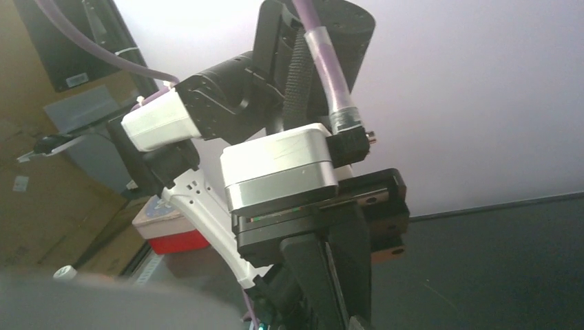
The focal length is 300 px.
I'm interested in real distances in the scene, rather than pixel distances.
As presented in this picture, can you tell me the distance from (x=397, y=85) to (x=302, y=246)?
53.9 centimetres

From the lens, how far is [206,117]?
28.4cm

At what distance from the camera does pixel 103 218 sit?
7.609 feet

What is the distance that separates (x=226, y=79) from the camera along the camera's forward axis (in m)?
0.267

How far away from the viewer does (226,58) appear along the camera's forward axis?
62.5 cm

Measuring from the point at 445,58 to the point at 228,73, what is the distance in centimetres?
46.7

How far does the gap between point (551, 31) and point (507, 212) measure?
0.336 metres

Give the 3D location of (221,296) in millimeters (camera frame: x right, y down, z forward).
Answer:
(-144, 281, 636)

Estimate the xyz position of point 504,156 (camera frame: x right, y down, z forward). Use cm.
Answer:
(45.7, -2.0, 62.5)

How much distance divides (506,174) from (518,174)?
0.023m

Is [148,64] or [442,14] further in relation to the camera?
[148,64]

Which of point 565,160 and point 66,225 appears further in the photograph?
point 66,225

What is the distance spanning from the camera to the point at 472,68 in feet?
1.822

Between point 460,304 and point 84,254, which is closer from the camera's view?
point 460,304

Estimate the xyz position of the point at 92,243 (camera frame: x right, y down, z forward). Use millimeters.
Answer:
(-1476, 587, 2225)

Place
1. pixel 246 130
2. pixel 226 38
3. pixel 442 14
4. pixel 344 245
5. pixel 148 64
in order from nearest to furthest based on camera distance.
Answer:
pixel 344 245
pixel 246 130
pixel 442 14
pixel 226 38
pixel 148 64

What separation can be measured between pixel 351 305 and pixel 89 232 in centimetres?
261.3

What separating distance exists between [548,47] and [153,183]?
0.698 metres

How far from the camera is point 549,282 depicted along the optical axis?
45.0cm

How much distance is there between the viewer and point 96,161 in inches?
89.28

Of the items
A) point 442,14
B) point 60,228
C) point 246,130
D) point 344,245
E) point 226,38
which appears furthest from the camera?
point 60,228

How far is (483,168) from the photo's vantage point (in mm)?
647

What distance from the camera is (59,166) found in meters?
2.056
